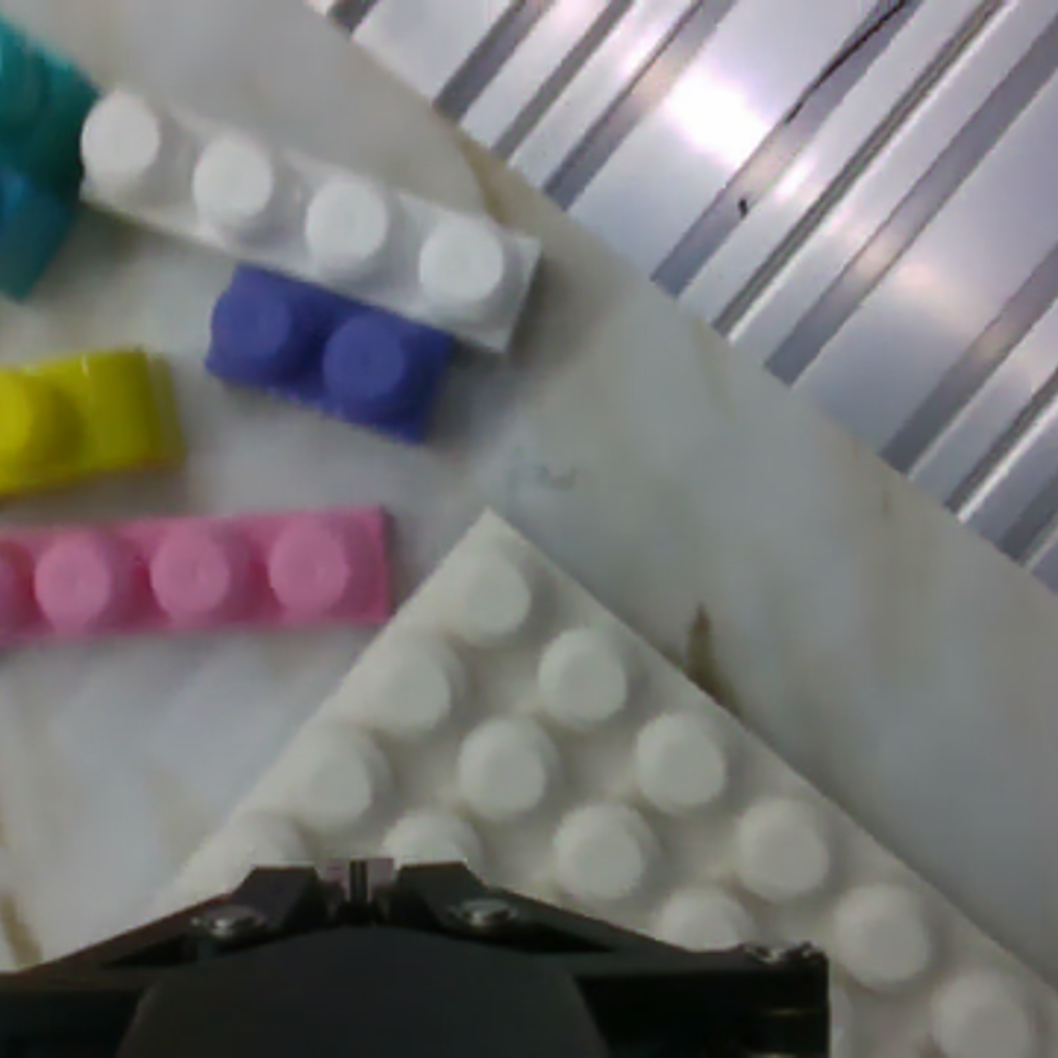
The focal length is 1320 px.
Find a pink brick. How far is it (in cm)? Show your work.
Pixel: (260, 571)
Edges: (150, 520), (157, 631)
Apparent size = √((157 - 150)² + (631 - 520)²) = 111 px
Physical size ≈ 3.1 cm
Depth = focal length × physical size / apparent size = 1320 × 3.1 / 111 = 36.9 cm
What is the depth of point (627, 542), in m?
0.374
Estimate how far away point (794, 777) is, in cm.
34.4
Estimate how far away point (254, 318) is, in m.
0.345
